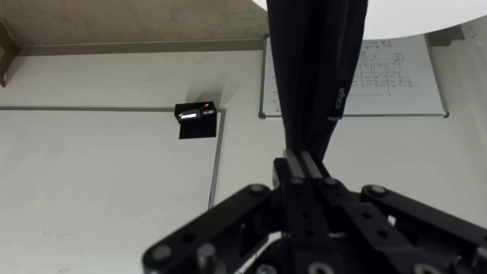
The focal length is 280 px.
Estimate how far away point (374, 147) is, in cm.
126.0
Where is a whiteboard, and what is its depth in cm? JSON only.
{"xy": [95, 190], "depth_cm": 140.3}
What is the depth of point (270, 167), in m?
1.30
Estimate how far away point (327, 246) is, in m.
0.08
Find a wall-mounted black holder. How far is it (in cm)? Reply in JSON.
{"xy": [198, 120], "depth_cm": 144.3}
